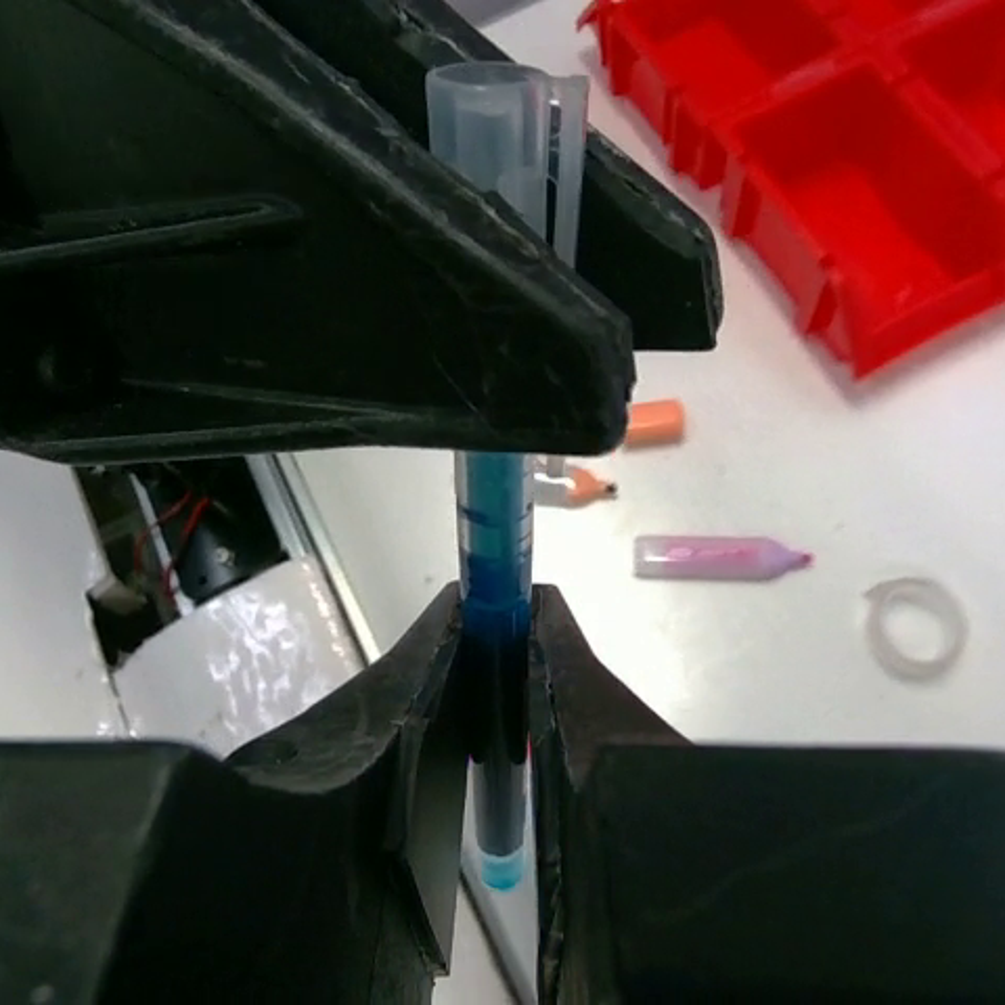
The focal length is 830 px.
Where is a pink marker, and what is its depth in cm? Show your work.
Location: (754, 560)
Edge pixels: (635, 556), (810, 561)
Size in the image = √((810 − 635)² + (561 − 556)²) = 175 px
Real size ≈ 10.3 cm
Depth = focal length × real size ÷ size in the image = 830 × 10.3 ÷ 175 = 48.9 cm
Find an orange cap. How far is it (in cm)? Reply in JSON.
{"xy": [656, 423], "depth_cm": 51.2}
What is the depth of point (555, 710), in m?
0.09
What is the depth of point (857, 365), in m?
0.49
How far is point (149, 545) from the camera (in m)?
0.53
